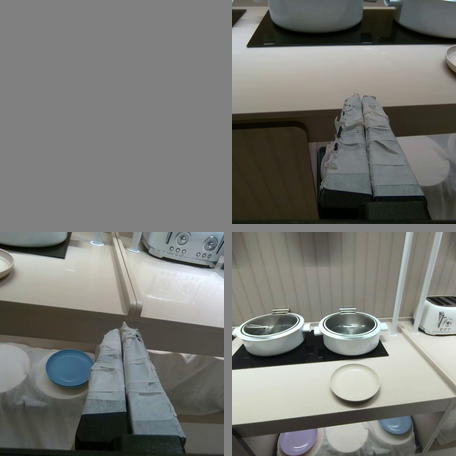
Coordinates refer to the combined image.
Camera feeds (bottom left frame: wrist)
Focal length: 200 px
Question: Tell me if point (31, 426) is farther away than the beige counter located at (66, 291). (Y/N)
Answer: Y

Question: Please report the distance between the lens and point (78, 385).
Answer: Somewhere near 75.2 centimeters.

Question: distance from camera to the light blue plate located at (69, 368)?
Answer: It's about 82.7 centimeters away.

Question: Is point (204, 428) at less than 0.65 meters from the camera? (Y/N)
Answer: N

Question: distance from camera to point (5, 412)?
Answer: Maybe 70.9 centimeters.

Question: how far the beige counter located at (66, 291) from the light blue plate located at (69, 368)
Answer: Somewhere around 42.5 centimeters.

